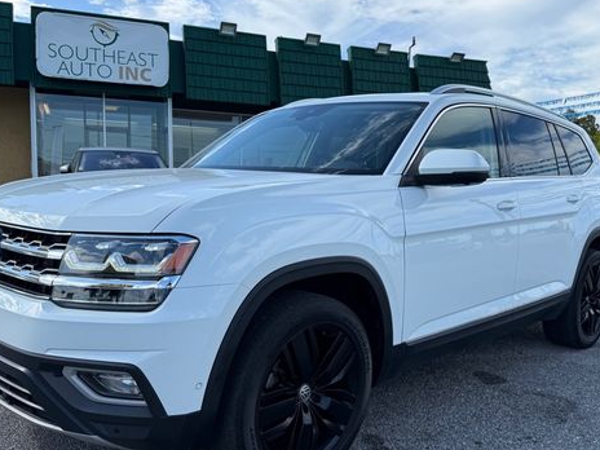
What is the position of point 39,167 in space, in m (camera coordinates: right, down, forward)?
(-7.42, -1.63, 17.08)

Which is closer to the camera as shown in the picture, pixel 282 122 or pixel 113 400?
pixel 113 400

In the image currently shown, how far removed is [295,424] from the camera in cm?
249

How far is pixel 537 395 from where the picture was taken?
12.1 ft

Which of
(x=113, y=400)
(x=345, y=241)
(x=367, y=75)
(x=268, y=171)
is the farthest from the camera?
(x=367, y=75)

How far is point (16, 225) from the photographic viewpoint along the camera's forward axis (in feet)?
7.76

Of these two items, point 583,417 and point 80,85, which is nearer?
point 583,417

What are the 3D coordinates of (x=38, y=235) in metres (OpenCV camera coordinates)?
(-0.99, 0.04, 2.26)

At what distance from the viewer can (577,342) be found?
4577 mm

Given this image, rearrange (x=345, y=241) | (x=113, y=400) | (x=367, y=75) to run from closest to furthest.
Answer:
(x=113, y=400)
(x=345, y=241)
(x=367, y=75)

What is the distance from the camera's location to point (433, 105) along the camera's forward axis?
3.33m

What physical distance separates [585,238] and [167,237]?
11.7ft

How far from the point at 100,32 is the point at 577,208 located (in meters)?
15.0

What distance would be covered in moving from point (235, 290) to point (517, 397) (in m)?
2.36

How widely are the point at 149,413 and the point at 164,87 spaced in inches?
636

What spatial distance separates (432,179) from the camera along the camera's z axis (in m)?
2.90

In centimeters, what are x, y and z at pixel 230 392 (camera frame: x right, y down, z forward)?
(-26, 64, 222)

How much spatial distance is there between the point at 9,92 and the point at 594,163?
16.9m

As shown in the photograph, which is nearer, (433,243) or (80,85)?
(433,243)

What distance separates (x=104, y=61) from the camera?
16.5 m

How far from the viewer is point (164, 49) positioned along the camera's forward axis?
1690 cm

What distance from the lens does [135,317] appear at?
6.58ft

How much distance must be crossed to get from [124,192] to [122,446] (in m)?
0.96
